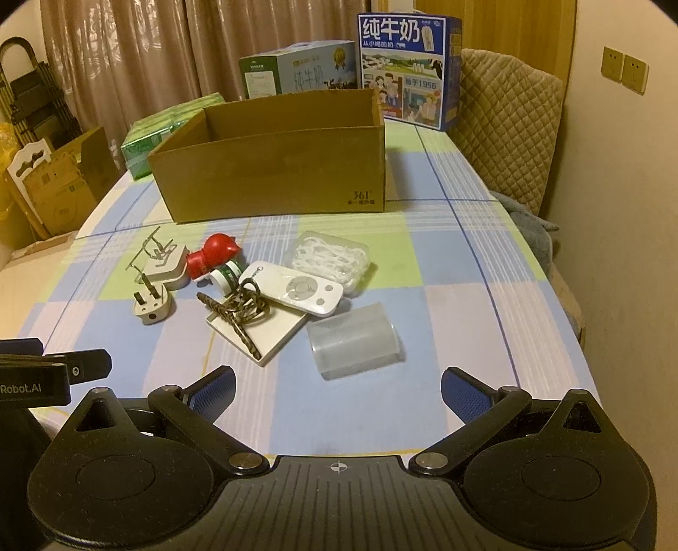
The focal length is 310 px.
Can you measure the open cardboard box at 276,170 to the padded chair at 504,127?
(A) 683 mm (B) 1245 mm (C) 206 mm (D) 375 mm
A
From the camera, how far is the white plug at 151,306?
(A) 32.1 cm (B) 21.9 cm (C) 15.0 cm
A
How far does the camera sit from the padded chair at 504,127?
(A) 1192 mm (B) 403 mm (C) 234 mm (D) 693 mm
D
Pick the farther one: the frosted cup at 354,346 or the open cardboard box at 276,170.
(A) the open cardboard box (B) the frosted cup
A
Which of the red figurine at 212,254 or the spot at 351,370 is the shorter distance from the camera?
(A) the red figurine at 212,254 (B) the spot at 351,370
B
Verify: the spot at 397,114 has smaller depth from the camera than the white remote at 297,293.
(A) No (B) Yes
A
